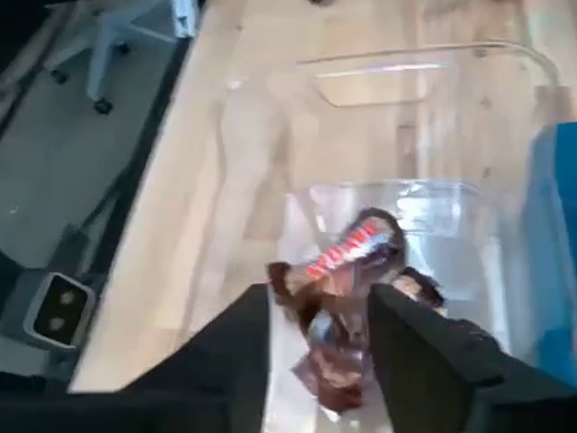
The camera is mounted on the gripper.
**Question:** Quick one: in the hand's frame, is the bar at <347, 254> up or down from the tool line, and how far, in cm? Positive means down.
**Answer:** 5.3

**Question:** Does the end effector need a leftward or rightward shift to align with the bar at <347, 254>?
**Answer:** right

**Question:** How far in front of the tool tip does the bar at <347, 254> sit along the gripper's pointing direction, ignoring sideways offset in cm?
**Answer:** 14.6

